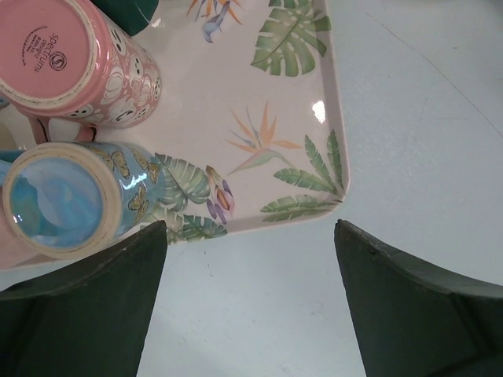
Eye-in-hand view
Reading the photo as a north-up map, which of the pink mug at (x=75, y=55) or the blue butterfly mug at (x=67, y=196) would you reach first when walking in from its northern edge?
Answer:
the pink mug
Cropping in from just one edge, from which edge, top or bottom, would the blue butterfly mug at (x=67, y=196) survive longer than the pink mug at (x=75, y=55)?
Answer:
top
